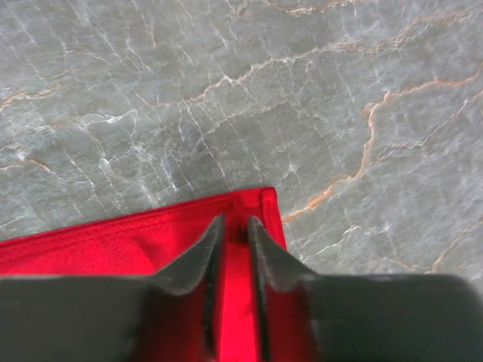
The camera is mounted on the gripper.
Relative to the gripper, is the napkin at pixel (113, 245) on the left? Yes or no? yes
